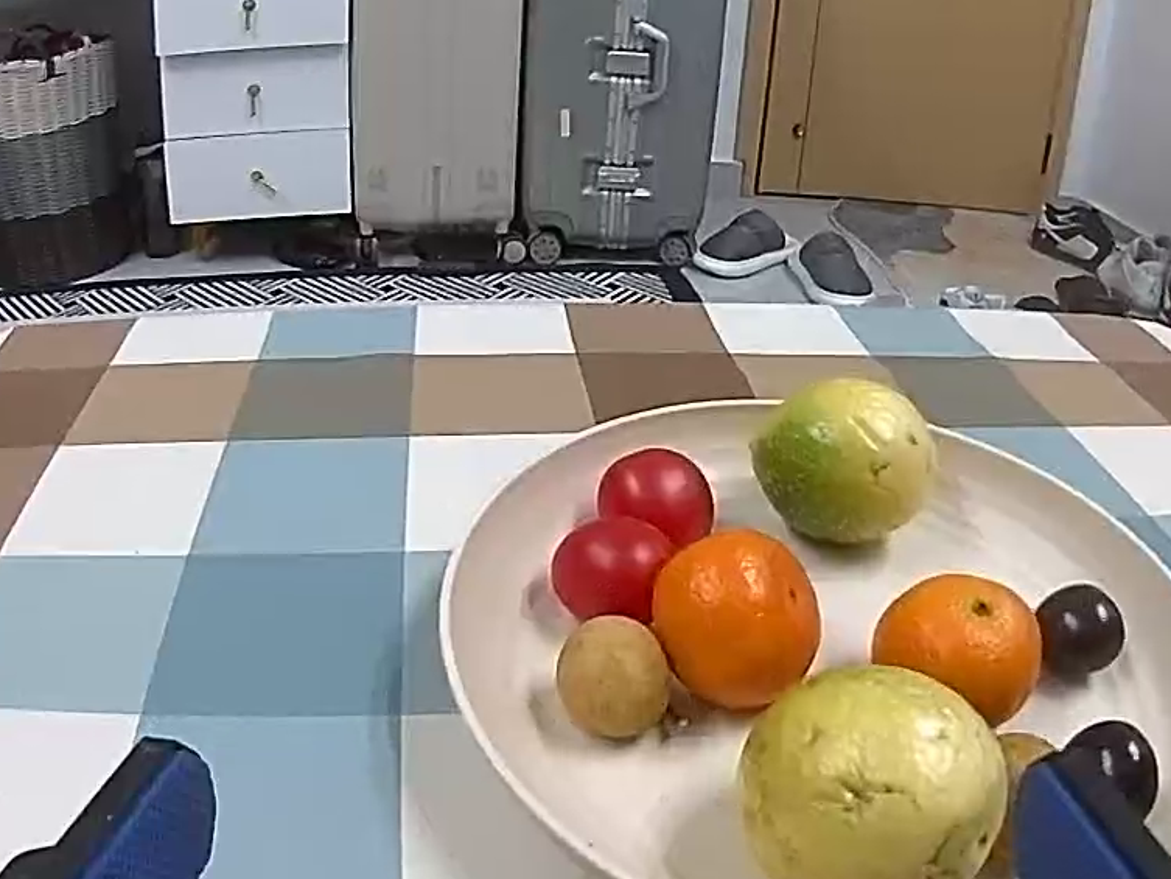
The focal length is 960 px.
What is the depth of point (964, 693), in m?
0.228
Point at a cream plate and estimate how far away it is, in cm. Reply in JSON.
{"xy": [649, 812], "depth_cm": 22.2}
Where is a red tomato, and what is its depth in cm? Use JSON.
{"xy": [657, 489], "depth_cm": 29.3}
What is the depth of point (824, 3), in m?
2.197
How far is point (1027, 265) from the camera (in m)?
2.299
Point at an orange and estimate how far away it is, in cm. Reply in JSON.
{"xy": [734, 601], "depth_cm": 23.5}
